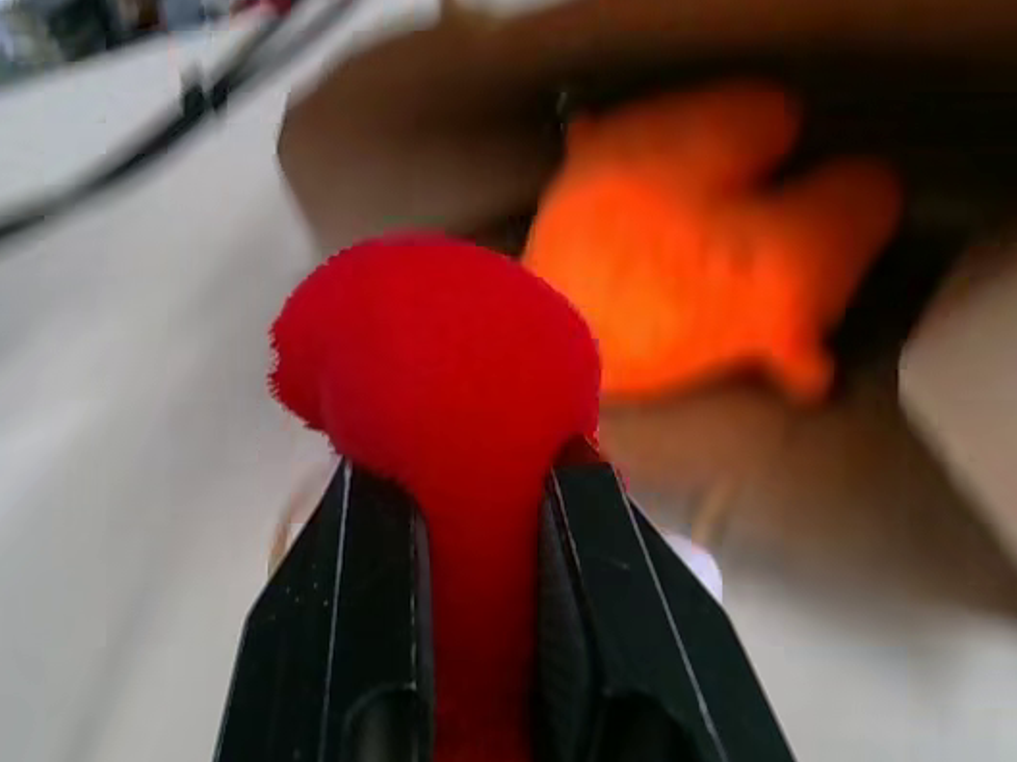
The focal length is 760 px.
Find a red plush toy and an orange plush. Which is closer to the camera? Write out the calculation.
Red plush toy: pixel (445, 370), depth ≈ 7.4 cm
Orange plush: pixel (704, 272), depth ≈ 18.2 cm
Compare the depths: 7.4 < 18.2
Answer: red plush toy
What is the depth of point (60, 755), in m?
0.190
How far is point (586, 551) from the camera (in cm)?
6.4
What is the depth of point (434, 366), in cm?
7.4
